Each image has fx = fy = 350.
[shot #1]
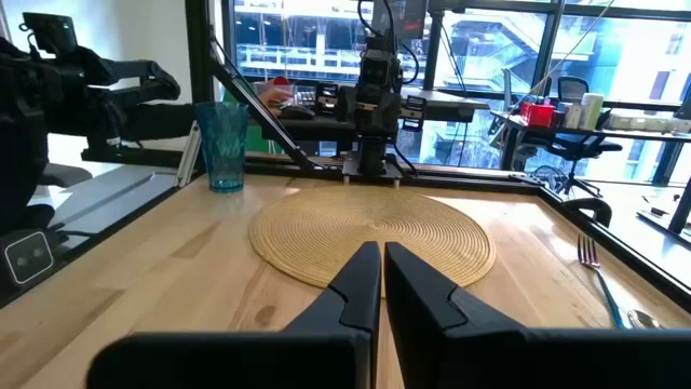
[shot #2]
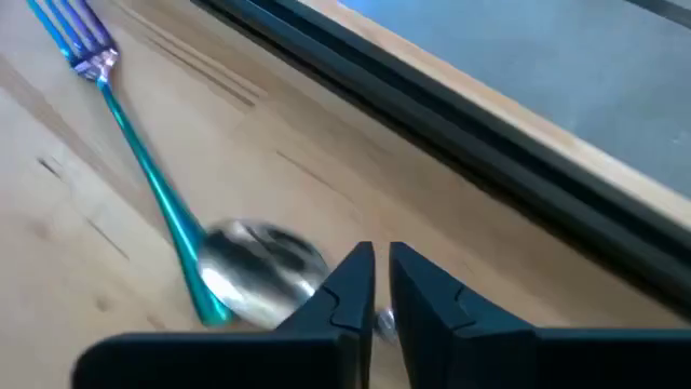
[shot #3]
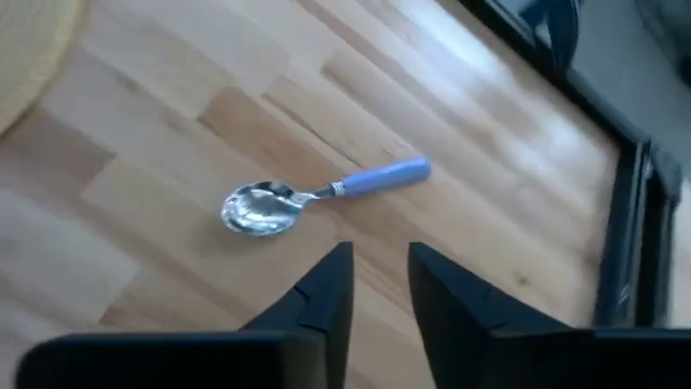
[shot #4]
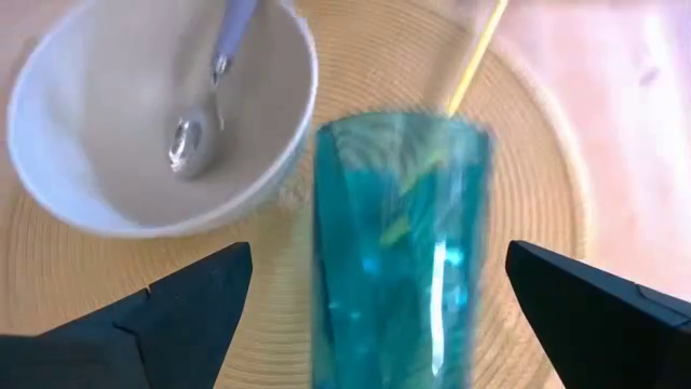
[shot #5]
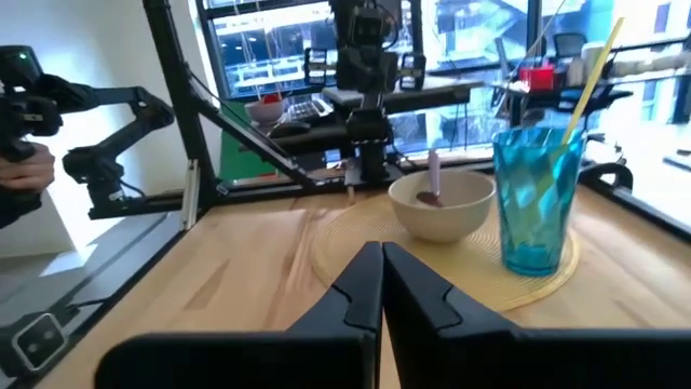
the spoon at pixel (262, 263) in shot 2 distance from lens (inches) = 5.1
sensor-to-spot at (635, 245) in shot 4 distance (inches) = 8.0
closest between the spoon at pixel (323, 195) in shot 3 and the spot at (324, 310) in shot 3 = spot at (324, 310) in shot 3
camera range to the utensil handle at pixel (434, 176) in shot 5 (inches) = 21.3
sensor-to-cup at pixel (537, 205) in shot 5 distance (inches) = 14.3
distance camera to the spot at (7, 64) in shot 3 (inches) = 7.6
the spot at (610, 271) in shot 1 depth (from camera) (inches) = 18.6
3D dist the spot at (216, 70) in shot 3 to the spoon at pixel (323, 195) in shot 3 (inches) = 4.5
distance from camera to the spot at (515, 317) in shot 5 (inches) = 13.7
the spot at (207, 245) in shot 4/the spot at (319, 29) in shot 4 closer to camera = spot at (207, 245) in shot 4
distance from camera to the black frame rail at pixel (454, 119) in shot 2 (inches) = 5.8
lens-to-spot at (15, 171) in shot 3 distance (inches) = 7.2
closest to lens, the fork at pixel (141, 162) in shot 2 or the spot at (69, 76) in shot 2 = fork at pixel (141, 162) in shot 2
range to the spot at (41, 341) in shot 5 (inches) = 14.3
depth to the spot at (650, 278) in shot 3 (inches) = 14.5
